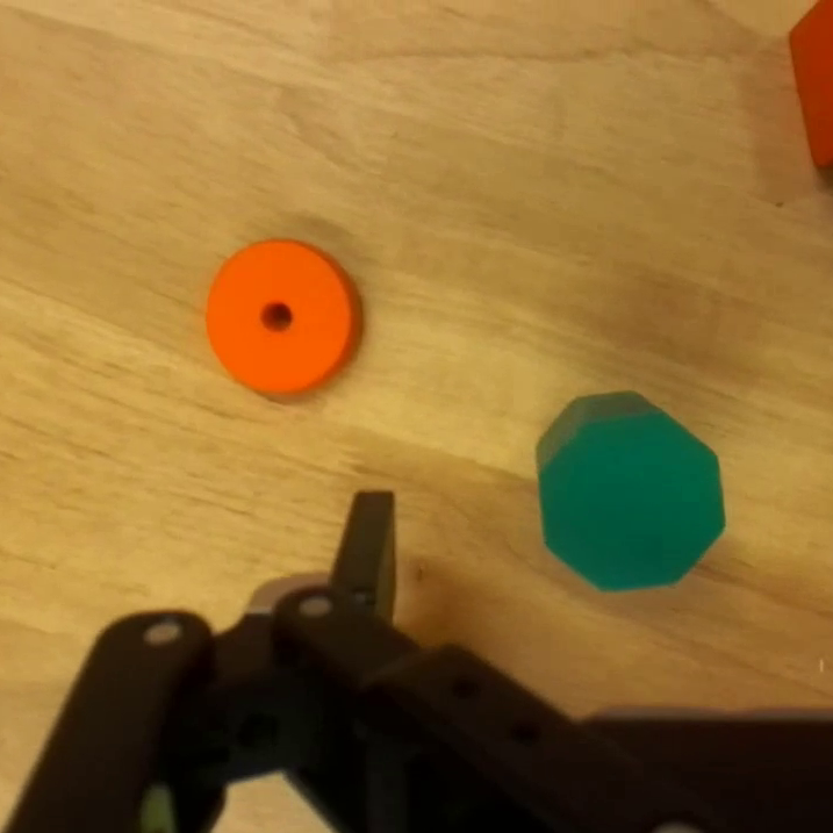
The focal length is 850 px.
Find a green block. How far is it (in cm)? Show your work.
Location: (630, 472)
Endpoints: (540, 500), (720, 480)
Size in pixels = sqrt((720 - 540)**2 + (500 - 480)**2) = 181 px
Physical size ~ 3.6 cm
Depth = focal length * physical size / size in pixels = 850 * 3.6 / 181 = 16.9 cm
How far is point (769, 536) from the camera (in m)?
0.212
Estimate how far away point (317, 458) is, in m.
0.218
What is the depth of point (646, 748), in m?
0.088
